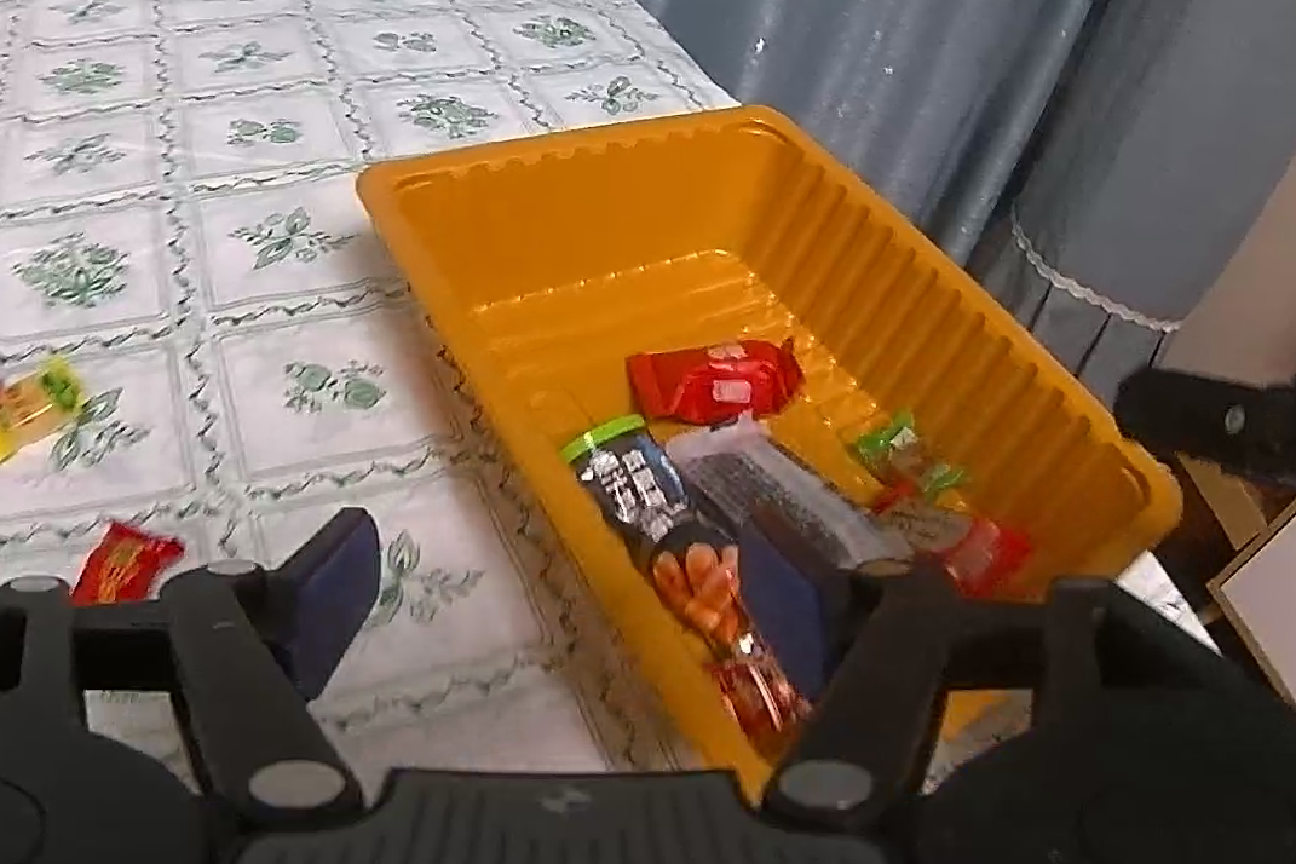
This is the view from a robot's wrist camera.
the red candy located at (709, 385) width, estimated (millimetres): 29
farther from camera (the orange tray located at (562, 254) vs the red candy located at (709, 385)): orange tray
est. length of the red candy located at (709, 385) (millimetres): 67
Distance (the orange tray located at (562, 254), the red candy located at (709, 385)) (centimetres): 9.5
